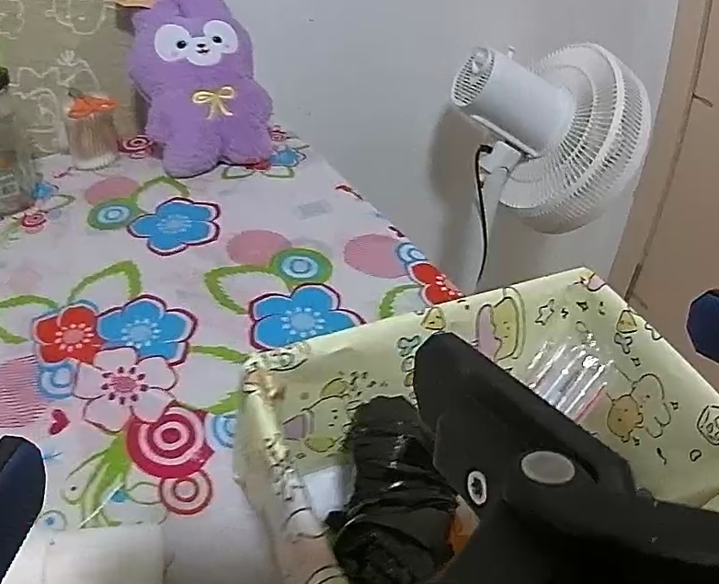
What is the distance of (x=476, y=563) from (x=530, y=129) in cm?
74.8

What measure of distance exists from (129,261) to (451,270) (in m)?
0.761

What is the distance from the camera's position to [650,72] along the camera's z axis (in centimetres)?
106.1

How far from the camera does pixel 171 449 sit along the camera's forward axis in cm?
30.1

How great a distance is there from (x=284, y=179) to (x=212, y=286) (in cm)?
18.6

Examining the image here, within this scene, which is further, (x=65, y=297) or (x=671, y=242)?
(x=671, y=242)

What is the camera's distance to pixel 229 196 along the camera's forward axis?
531 mm

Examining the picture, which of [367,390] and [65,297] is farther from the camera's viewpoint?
[65,297]

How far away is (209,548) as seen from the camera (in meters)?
0.255

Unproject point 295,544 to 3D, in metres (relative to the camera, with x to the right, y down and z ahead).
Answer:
(-0.019, 0.082, 0.171)

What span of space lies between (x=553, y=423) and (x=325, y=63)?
28.73 inches

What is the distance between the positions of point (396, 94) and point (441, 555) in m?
0.726

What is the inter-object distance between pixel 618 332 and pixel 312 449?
167mm

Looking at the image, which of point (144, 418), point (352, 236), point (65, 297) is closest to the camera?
point (144, 418)

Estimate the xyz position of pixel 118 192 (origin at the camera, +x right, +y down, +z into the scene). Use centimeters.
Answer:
(-24.0, -10.0, 52.6)

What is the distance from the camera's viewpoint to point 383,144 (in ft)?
2.800

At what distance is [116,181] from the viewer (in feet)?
1.789

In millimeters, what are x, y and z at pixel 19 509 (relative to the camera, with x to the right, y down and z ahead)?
(-64, 43, 89)

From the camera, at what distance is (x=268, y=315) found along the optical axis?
39.8 centimetres

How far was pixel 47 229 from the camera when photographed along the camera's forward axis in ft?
1.537

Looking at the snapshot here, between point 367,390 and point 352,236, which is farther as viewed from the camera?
point 352,236

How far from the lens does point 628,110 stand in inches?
25.75

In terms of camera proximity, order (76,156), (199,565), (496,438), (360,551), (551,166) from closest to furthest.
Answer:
1. (496,438)
2. (360,551)
3. (199,565)
4. (76,156)
5. (551,166)
